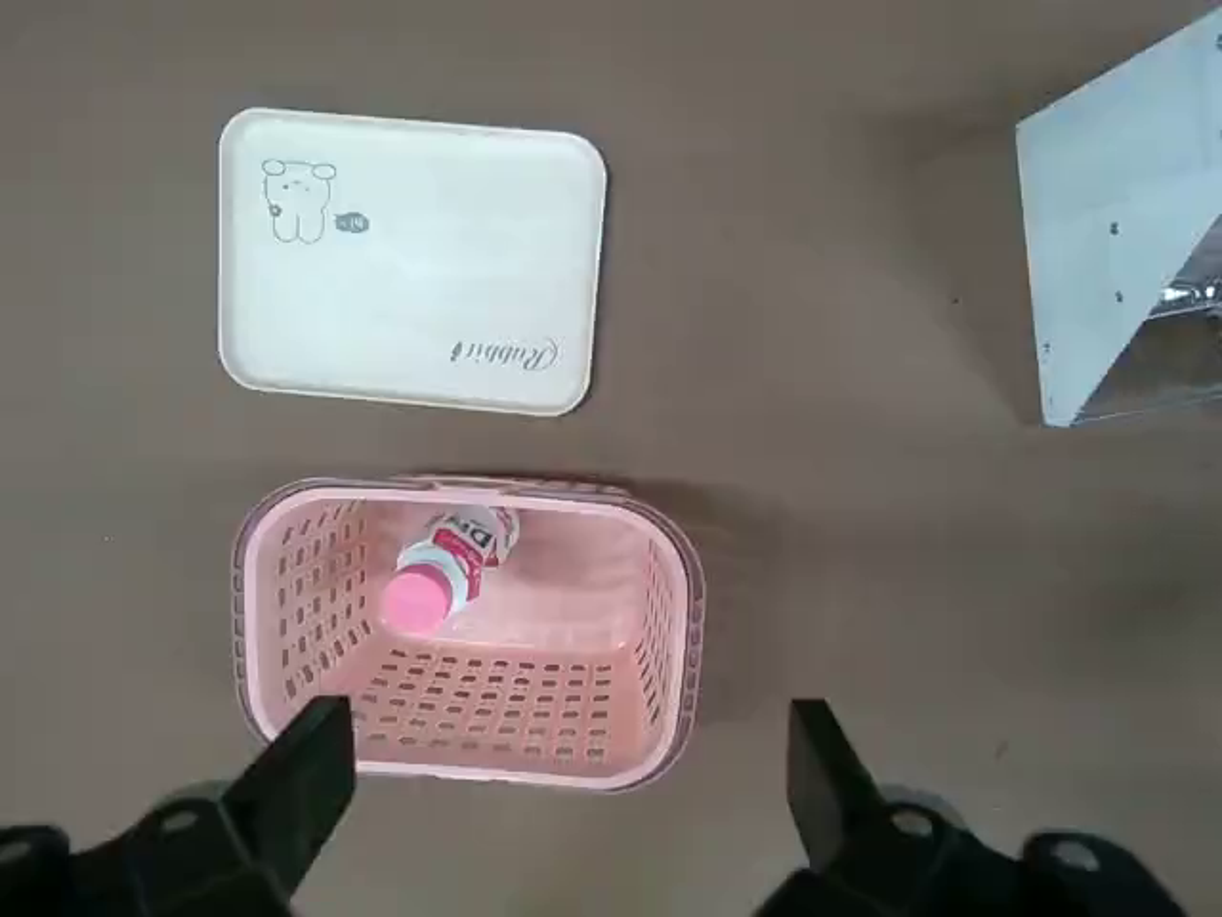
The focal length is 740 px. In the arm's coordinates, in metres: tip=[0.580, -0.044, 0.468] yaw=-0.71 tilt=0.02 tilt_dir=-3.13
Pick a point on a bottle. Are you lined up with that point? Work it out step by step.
Bottle: at (468, 539)
Where the gripper would land: (622, 450)
Gap right in the picture ≈ -0.101 m
Gap up in the picture ≈ -0.045 m
Picture right, in the arm's axes = (cos(yaw), sin(yaw)) = (cos(-0.71), sin(-0.71)) = (0.758, -0.652)
Picture up, in the arm's axes = (-sin(yaw), cos(yaw)) = (0.652, 0.758)
Move = gap right × picture right + gap up × picture up = -0.101 × (0.758, -0.652) + (-0.045) × (0.652, 0.758) = (-0.106, 0.032) m
Goal = tip + move = (0.580, -0.044) + (-0.106, 0.032) = (0.474, -0.012) m
Distance to move = √((-0.106)² + 0.032²) = 0.111 m
Lined up (within 0.02 m)? 0.111 ≥ 0.02, so no
